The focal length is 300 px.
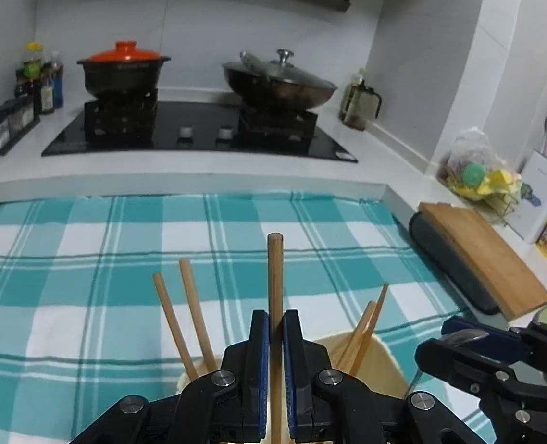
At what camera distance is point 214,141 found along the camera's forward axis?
0.64 metres

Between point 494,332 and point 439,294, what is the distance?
38.9 centimetres

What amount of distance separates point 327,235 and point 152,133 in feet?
1.47

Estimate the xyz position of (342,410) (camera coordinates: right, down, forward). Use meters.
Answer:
(0.016, 0.044, 0.058)

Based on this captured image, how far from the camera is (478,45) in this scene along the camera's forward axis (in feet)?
1.86

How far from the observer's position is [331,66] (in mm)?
1011

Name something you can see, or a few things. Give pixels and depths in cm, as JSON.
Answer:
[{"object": "black hob", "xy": [197, 131], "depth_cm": 67.2}, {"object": "teal checked cloth", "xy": [81, 262], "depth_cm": 35.7}, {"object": "wooden cutting board", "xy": [486, 256], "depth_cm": 45.0}, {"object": "lidded wok", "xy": [279, 79], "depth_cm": 62.4}, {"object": "cream holder", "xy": [385, 367], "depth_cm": 19.9}, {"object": "orange-lidded pot", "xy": [126, 65], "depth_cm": 55.0}]

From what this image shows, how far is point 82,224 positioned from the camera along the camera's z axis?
1.369 ft

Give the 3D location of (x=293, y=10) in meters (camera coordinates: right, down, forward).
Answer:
(0.072, -0.747, 0.848)

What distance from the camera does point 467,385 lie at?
9.5 cm

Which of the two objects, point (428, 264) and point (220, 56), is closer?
point (428, 264)

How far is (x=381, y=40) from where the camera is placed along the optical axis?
0.93m

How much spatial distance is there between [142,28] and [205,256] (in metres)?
0.83

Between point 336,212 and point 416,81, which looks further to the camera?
point 416,81

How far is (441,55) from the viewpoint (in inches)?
26.80

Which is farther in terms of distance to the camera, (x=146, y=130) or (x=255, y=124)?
(x=255, y=124)

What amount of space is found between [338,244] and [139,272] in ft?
1.09

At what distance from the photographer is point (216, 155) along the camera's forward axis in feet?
1.93
